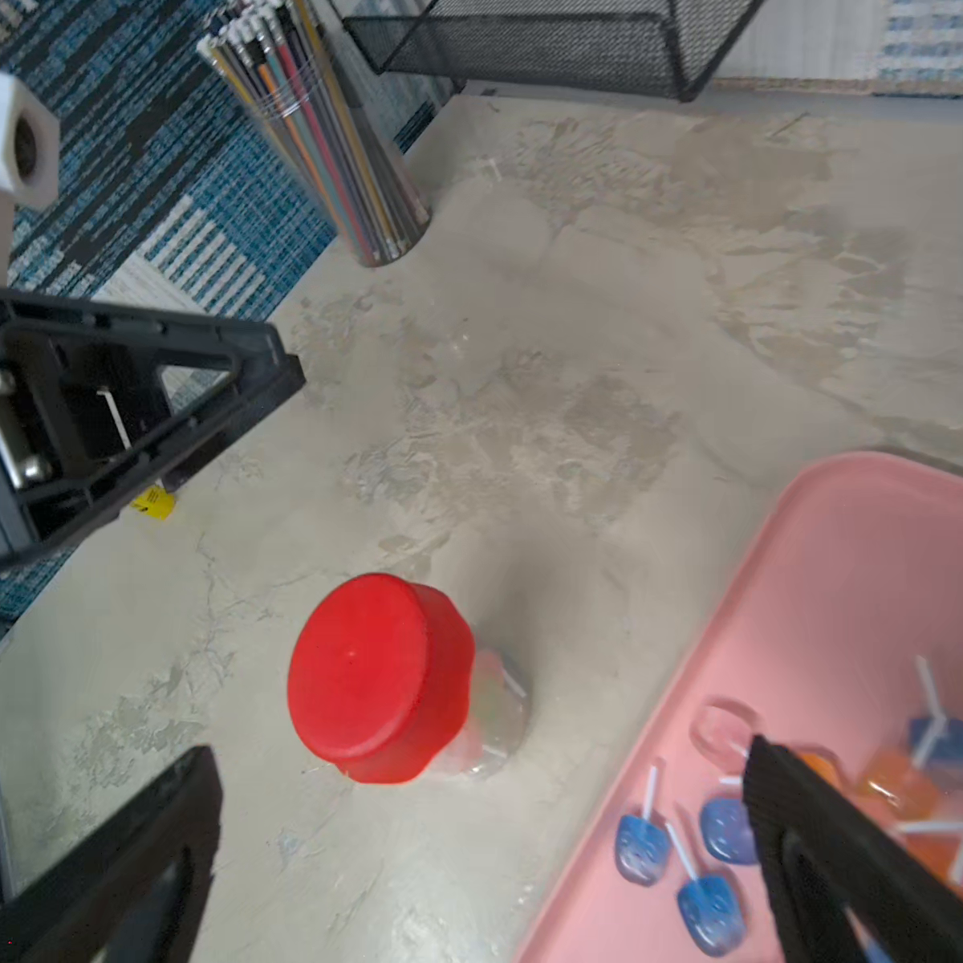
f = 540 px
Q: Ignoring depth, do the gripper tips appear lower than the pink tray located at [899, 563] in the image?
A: Yes.
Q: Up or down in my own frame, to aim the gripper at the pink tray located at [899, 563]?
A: It's down.
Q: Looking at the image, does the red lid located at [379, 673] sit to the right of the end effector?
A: No
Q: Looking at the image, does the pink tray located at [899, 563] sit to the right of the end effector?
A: Yes
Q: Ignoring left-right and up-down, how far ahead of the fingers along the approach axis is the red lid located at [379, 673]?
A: Roughly 8.0 cm ahead of the tips.
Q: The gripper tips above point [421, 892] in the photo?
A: Yes.
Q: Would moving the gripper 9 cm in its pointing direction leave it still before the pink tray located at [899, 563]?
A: Yes
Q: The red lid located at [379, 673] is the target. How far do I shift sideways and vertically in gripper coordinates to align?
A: The gripper should go 3.9 cm left and 5.6 cm down.
